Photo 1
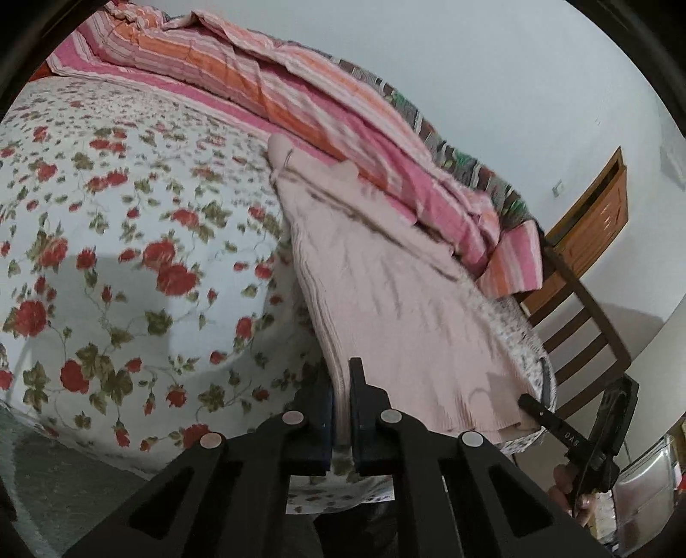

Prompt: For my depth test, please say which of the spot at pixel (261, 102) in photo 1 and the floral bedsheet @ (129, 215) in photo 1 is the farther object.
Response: It would be the spot at pixel (261, 102) in photo 1.

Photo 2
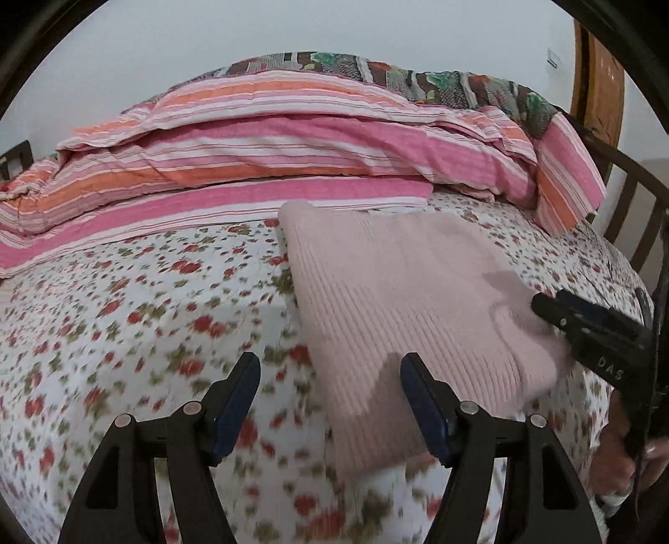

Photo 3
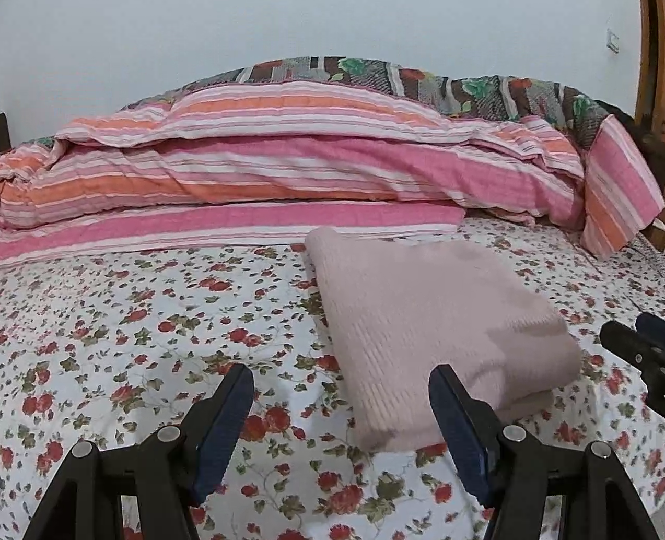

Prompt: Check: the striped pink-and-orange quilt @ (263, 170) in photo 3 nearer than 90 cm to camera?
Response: yes

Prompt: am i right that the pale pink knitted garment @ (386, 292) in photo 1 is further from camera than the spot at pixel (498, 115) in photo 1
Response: no

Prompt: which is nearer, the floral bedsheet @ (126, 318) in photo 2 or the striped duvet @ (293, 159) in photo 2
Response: The floral bedsheet sits closer.

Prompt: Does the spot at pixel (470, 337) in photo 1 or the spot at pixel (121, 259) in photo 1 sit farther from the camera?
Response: The spot at pixel (470, 337) in photo 1 is more distant.

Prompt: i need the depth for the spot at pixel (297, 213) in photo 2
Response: The spot at pixel (297, 213) in photo 2 sits about 27.5 cm away.

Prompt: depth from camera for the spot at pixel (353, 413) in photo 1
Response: 8.4 cm from the camera.

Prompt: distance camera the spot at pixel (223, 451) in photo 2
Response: Roughly 6.4 cm.

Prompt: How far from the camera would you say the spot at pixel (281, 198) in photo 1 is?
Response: Roughly 25.2 cm.

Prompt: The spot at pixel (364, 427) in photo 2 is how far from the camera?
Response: 10.8 cm from the camera.

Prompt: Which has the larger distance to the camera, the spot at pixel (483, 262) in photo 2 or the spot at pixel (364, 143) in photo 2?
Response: The more distant is the spot at pixel (364, 143) in photo 2.

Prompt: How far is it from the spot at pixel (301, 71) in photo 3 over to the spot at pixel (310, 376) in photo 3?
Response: Looks like 56.6 cm.

